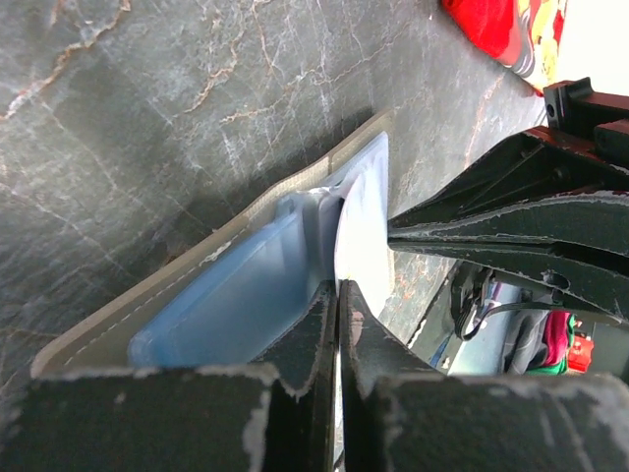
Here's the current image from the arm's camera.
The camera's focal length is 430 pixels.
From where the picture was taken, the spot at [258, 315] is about 0.13 meters away.
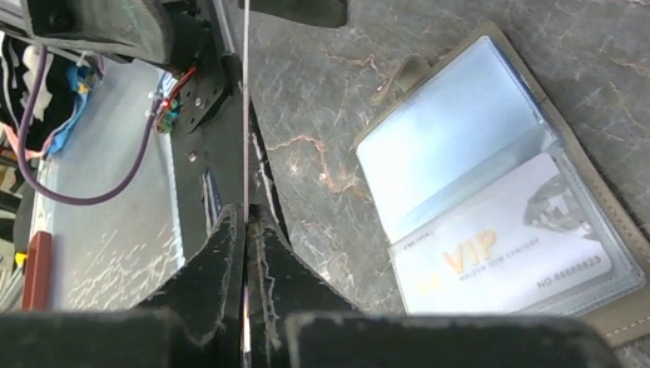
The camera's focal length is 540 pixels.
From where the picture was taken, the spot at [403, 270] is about 0.28 meters away.
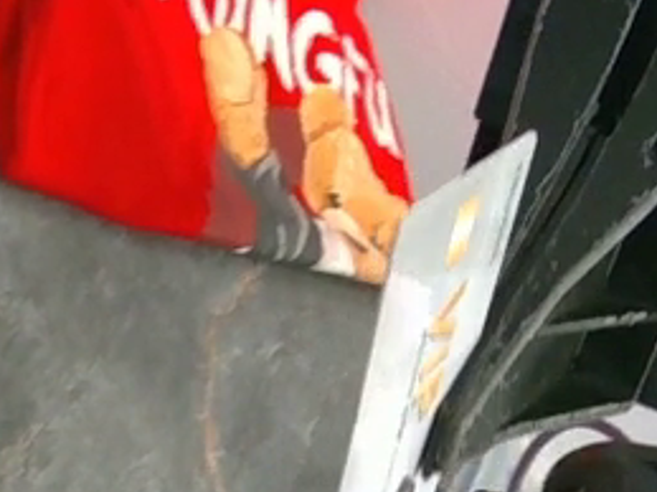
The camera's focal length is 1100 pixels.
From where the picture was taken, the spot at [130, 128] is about 0.40 meters away.
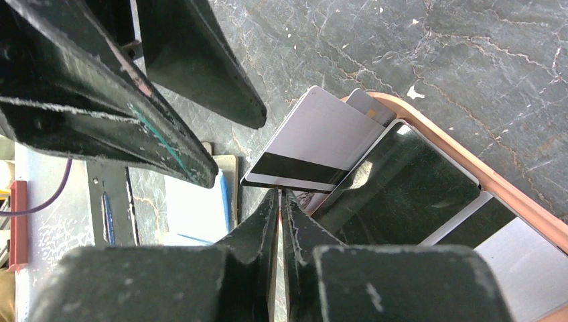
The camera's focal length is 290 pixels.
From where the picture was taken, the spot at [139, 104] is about 0.10 meters away.
